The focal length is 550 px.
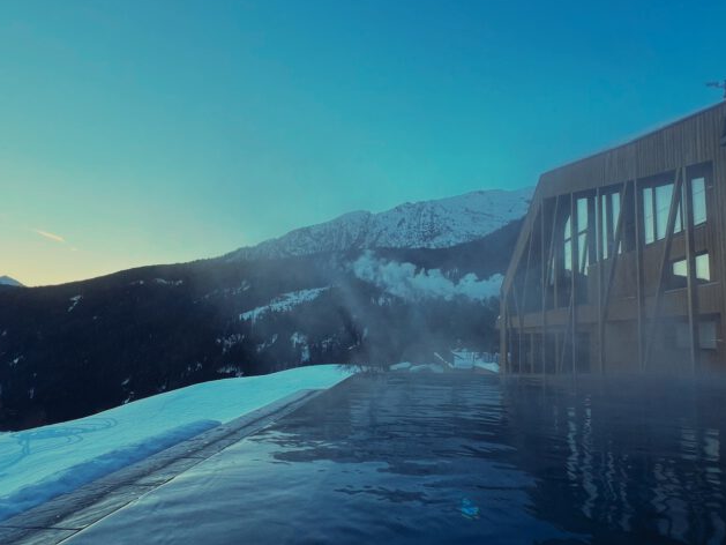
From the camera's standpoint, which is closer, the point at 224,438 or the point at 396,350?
the point at 224,438

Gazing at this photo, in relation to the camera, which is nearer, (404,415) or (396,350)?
(404,415)

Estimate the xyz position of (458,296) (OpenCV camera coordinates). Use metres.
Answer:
(9.72, 2.45, 53.93)

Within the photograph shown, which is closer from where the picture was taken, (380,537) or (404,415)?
(380,537)

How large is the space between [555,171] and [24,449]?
41.5 ft

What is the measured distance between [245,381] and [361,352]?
21413 millimetres

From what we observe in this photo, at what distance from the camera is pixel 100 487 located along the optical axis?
3008 millimetres

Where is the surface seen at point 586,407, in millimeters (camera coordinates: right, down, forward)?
(2558, 1537, 5986)

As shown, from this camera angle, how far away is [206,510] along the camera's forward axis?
2.51m

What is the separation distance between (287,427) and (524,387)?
526 cm

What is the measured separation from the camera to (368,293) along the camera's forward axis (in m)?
66.1

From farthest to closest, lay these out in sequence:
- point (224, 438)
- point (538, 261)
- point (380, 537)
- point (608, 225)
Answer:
point (538, 261) > point (608, 225) > point (224, 438) > point (380, 537)

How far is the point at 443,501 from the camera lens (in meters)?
2.49

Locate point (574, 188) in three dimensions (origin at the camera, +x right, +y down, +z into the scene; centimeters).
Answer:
(537, -209, 1348)

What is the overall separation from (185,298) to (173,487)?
78761 mm

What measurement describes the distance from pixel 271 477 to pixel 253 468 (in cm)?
31

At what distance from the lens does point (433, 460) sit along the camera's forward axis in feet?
11.2

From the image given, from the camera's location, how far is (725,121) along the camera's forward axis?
8651 millimetres

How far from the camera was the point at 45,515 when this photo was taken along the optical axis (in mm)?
2510

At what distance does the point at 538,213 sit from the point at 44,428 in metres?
12.5

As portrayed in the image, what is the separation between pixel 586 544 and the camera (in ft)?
6.23

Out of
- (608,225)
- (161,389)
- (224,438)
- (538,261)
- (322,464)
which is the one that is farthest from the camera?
(161,389)

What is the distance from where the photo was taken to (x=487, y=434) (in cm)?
434
